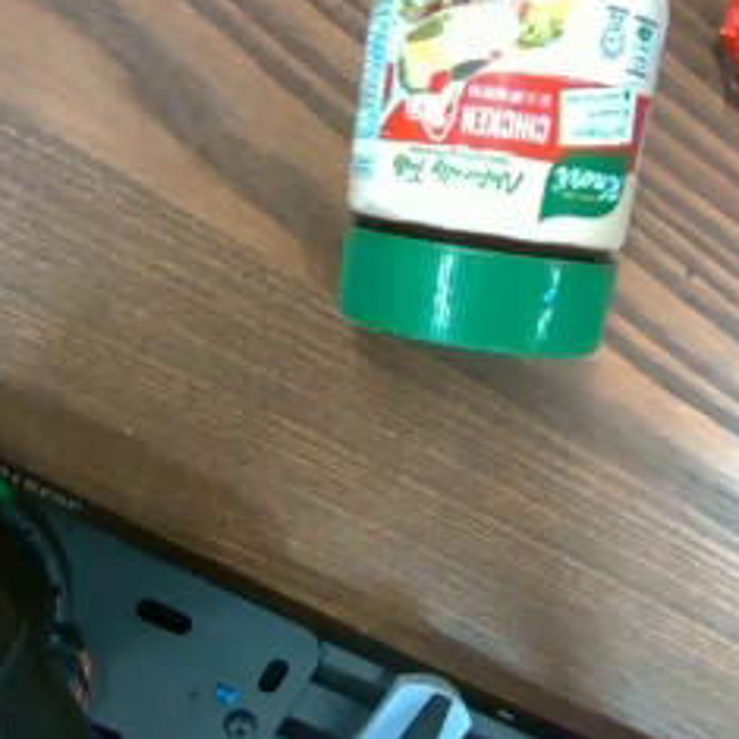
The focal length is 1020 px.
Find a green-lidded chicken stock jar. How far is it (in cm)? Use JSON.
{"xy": [517, 23], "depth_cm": 20.7}
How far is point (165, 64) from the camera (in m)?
0.258
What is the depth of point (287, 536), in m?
0.303
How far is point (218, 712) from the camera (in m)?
0.277
